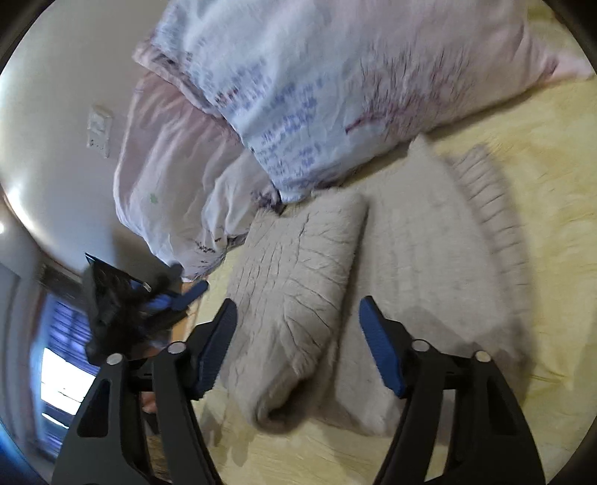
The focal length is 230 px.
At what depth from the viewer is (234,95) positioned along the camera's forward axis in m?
0.220

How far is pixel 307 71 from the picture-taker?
15.9cm

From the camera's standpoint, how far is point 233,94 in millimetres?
220

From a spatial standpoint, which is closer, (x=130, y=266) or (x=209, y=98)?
(x=209, y=98)

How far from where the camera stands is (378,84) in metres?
0.148

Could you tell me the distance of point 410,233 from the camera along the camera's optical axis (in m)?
0.156

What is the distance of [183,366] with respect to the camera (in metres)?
0.068

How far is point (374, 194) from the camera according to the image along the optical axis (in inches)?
8.14

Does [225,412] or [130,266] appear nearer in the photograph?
[225,412]

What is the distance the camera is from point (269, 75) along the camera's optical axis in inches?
6.94

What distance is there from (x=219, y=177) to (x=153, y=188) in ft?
0.454

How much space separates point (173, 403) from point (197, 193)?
372mm

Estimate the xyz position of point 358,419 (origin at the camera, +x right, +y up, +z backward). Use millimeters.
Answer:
(41, -121, -119)

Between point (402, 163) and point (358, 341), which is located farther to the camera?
point (402, 163)

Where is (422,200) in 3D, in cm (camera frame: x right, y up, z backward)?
(9.4, 3.2, -15.6)

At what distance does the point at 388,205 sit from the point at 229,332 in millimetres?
159

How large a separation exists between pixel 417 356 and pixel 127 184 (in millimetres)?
511
